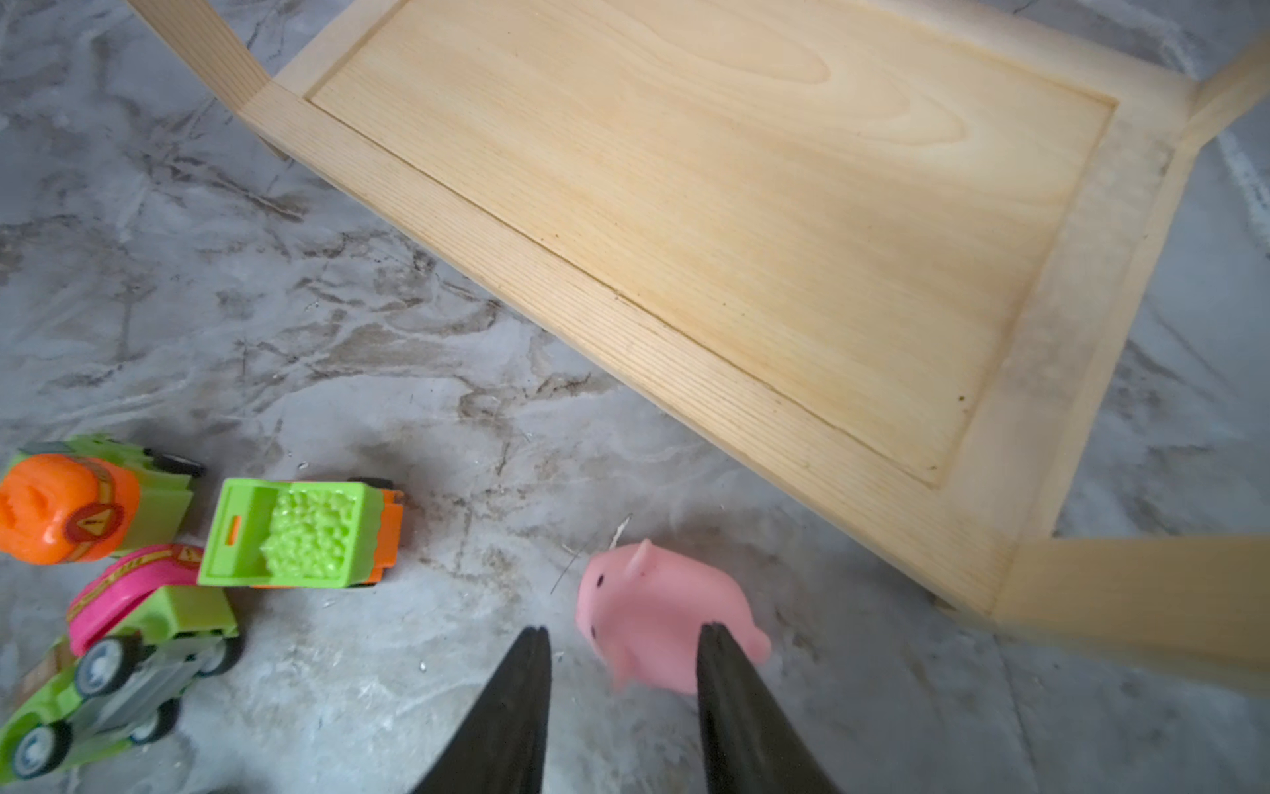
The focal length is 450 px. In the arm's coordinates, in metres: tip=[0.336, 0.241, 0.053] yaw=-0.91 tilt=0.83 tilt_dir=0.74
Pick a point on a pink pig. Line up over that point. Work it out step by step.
Pink pig: pixel (650, 593)
Spot straight below the gripper: (633, 639)
Offset right in the image ≈ 0.005 m
Offset up in the image ≈ 0.009 m
Image right, in the arm's axes = (cos(yaw), sin(yaw)) = (cos(-0.91), sin(-0.91)) = (0.614, -0.790)
Image up, in the arm's axes = (-sin(yaw), cos(yaw)) = (0.790, 0.614)
Move = offset right × image right + offset up × image up = 0.005 × (0.614, -0.790) + 0.009 × (0.790, 0.614) = (0.010, 0.002) m
Goal = tip + move = (0.336, 0.241) + (0.010, 0.002) = (0.346, 0.243) m
Distance to move = √(0.010² + 0.002²) = 0.010 m
Lined up before moving (within 0.02 m)? 0.010 < 0.02, so yes
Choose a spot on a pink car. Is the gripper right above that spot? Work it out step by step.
Pink car: pixel (156, 566)
Spot straight below the gripper: (633, 639)
Offset right in the image ≈ -0.133 m
Offset up in the image ≈ 0.015 m
Image right, in the arm's axes = (cos(yaw), sin(yaw)) = (cos(-0.91), sin(-0.91)) = (0.614, -0.790)
Image up, in the arm's axes = (-sin(yaw), cos(yaw)) = (0.790, 0.614)
Move = offset right × image right + offset up × image up = -0.133 × (0.614, -0.790) + 0.015 × (0.790, 0.614) = (-0.070, 0.114) m
Goal = tip + move = (0.336, 0.241) + (-0.070, 0.114) = (0.266, 0.355) m
Distance to move = √((-0.070)² + 0.114²) = 0.134 m
Lined up (within 0.02 m)? 0.134 ≥ 0.02, so no
